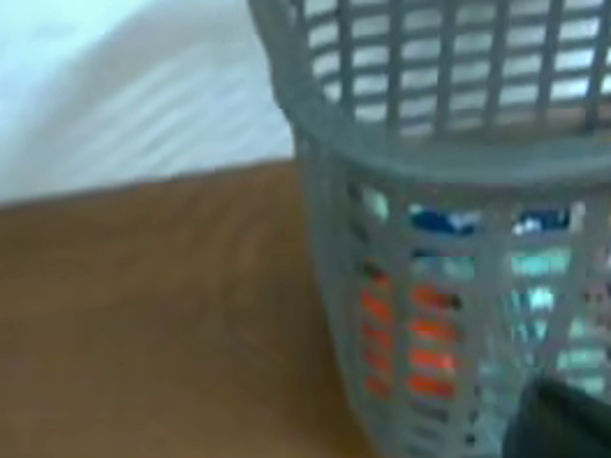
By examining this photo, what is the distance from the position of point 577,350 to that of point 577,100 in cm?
27.3

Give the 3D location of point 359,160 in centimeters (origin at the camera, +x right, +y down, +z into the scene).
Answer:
(1.8, -2.4, 26.9)

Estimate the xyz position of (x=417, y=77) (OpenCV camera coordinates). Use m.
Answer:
(0.077, -0.109, 0.554)

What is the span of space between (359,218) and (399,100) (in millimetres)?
266

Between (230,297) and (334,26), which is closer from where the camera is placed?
(334,26)

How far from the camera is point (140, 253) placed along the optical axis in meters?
0.631

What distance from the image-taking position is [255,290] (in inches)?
23.58

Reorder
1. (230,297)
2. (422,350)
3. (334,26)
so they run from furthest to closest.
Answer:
1. (230,297)
2. (334,26)
3. (422,350)

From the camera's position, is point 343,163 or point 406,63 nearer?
point 343,163

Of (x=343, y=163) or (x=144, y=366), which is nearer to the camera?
(x=343, y=163)

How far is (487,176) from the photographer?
0.852ft

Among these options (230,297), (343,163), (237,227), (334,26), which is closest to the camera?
(343,163)

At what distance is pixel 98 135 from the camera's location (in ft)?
2.177

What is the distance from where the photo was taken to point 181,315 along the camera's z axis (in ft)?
1.893

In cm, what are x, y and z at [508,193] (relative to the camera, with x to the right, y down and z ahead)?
(6.4, -1.3, 26.5)

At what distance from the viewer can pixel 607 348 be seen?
38.0 centimetres

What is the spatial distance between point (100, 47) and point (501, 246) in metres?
0.417

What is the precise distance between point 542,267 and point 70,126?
44.6cm

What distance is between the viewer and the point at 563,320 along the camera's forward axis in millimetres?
354

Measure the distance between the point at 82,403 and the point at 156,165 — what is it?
26.0cm

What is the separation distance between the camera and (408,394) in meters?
0.401

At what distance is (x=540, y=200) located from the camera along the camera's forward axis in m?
0.269

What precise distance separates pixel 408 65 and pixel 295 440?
0.265 m
